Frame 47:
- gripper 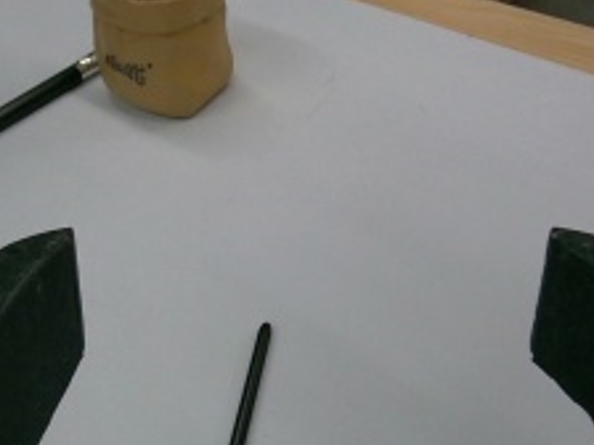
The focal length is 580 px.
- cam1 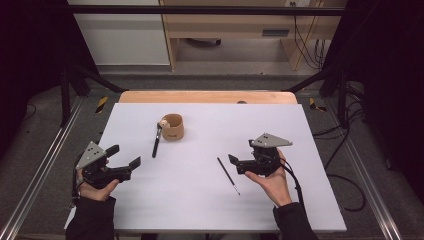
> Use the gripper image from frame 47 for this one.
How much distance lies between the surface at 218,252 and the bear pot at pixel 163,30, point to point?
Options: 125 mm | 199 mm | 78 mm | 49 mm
125 mm
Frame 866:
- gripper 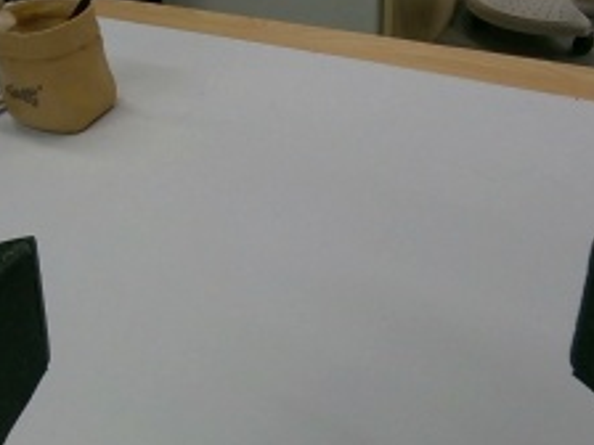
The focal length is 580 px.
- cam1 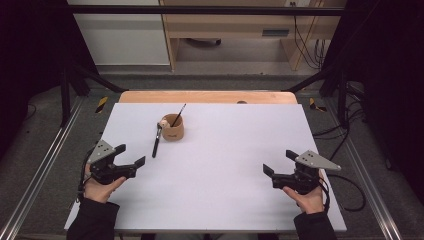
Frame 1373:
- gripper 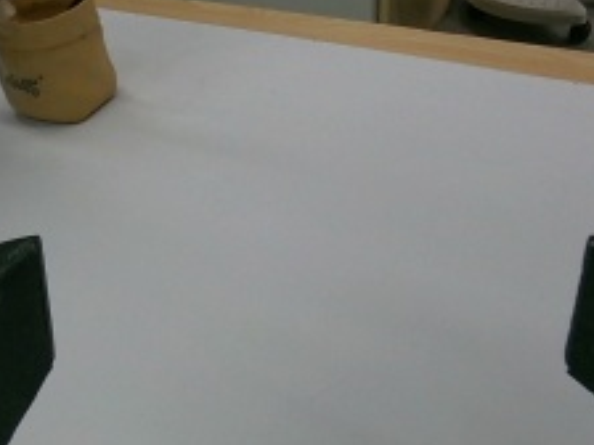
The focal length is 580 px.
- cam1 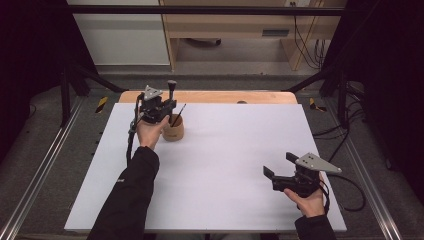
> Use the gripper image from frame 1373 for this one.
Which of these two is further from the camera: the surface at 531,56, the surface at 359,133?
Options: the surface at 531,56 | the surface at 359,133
the surface at 531,56
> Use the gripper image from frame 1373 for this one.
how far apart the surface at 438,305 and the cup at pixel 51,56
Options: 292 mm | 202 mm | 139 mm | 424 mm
292 mm
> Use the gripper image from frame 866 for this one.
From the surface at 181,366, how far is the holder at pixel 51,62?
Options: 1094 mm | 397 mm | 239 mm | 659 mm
239 mm
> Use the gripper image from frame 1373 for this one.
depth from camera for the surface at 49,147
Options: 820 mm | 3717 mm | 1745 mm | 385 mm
385 mm
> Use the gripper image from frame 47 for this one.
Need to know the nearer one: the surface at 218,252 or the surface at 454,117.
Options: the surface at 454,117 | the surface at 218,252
the surface at 218,252
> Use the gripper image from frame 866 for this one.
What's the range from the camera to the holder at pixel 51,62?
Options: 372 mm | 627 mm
372 mm
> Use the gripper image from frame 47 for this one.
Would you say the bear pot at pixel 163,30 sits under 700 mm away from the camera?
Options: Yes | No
Yes
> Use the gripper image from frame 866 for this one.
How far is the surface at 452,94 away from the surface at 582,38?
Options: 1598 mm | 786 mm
1598 mm
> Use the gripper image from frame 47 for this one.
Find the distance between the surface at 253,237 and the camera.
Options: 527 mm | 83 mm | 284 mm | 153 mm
284 mm
